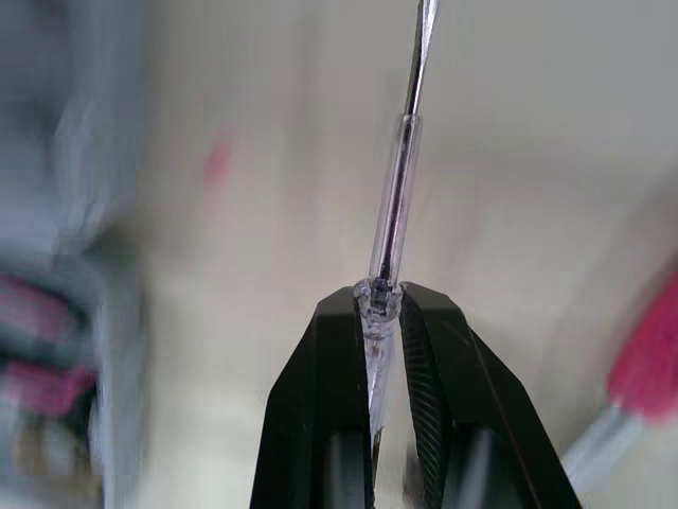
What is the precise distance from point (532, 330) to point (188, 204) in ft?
0.336

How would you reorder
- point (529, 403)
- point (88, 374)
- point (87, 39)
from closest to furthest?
point (529, 403)
point (87, 39)
point (88, 374)

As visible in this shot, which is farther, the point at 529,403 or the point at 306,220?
the point at 306,220

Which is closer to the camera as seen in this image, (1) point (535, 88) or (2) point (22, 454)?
(1) point (535, 88)

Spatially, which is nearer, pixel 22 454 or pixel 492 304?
pixel 492 304

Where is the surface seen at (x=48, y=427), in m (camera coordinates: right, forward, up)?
(-0.104, 0.143, -0.059)

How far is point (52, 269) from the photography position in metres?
0.116

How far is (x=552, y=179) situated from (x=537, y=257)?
0.020 metres

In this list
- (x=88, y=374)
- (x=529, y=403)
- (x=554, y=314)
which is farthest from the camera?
(x=88, y=374)

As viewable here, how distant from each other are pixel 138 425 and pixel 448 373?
135 mm

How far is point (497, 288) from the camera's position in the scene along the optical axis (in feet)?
0.363

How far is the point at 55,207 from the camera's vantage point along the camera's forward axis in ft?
0.338

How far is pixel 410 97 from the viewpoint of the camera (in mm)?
93

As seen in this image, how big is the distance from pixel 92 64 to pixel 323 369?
0.280 feet

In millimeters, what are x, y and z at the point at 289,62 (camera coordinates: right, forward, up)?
(-13, 100, 48)

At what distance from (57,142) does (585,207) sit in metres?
0.126

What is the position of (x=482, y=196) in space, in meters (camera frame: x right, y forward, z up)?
(0.034, 0.102, 0.015)

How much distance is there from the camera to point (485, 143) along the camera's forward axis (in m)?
0.097

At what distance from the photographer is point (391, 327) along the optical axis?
4.01 inches

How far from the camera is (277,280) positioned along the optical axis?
0.402ft

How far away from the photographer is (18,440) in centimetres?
14.7

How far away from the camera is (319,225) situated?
11.3 cm

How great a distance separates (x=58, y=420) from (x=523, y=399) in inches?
6.02
